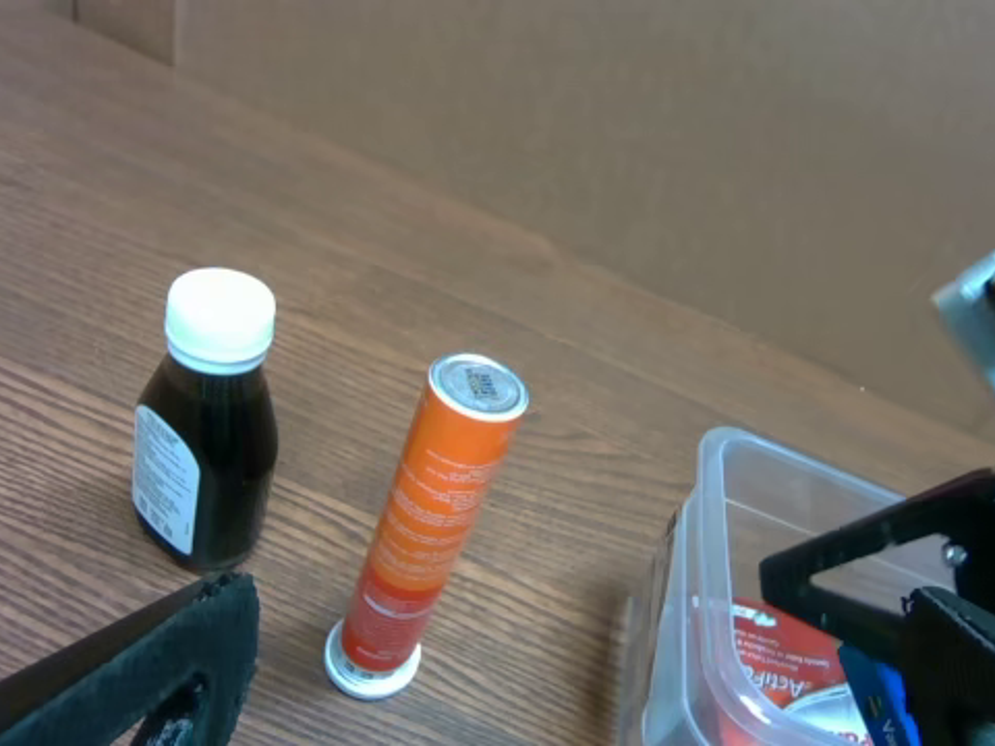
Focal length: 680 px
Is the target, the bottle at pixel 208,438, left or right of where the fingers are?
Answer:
left
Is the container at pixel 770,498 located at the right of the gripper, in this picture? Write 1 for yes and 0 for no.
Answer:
1
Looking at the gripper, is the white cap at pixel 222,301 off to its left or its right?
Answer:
left
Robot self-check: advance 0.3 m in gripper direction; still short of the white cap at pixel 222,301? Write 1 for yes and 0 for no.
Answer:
0
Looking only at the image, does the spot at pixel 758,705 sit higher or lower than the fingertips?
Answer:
lower
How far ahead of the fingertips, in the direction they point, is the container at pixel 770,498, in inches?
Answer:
6.3
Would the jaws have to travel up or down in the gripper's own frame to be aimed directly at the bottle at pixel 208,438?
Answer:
down
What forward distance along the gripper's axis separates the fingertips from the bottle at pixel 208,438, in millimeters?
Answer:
113
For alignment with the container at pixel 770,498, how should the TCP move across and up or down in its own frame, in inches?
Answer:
right by 3.2, down by 3.9
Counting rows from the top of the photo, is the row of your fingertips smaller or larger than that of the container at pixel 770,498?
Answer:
larger
